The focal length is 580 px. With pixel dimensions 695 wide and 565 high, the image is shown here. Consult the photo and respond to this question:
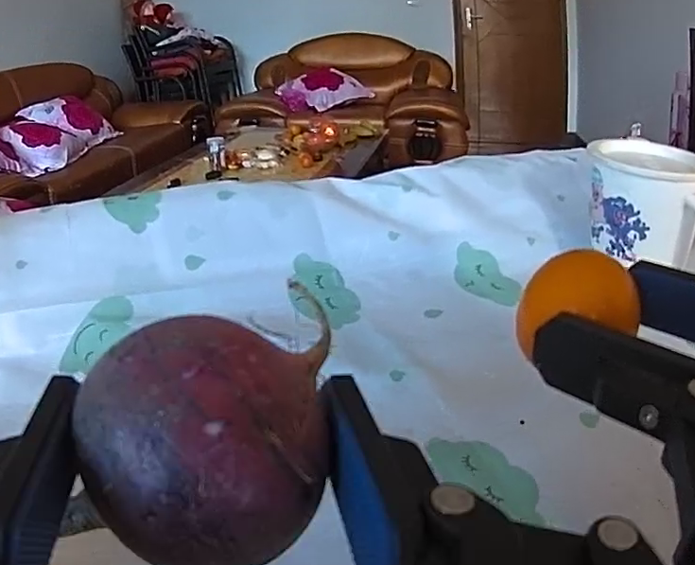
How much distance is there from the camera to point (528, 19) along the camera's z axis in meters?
3.865

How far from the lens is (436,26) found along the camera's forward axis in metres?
3.950

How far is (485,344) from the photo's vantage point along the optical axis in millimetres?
335

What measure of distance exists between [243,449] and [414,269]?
332mm

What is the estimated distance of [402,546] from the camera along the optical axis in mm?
76

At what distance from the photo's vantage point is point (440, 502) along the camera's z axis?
0.083m

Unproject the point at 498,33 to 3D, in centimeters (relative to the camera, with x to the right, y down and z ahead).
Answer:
(120.9, -178.3, 393.8)

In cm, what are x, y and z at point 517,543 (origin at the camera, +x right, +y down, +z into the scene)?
(2.6, 3.7, 7.5)

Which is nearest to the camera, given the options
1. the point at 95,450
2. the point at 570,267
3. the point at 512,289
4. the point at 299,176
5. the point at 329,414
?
the point at 95,450

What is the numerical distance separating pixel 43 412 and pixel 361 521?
59mm

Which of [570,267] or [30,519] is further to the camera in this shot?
[570,267]

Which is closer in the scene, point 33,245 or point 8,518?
point 8,518

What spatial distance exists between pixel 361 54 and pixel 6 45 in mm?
2292

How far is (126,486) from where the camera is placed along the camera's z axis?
0.083 meters

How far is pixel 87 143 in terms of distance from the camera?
2612 millimetres

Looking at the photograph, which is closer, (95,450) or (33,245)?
(95,450)

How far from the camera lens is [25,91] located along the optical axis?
2.669 metres

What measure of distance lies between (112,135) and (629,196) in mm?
3000

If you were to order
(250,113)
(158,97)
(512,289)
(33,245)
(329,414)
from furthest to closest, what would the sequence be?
(158,97), (250,113), (512,289), (33,245), (329,414)

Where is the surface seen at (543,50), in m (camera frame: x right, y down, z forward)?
(1.554, -1.662, 3.944)

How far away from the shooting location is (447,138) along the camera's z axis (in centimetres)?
324.6

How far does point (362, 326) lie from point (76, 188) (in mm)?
2223

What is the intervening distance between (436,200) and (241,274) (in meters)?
0.160
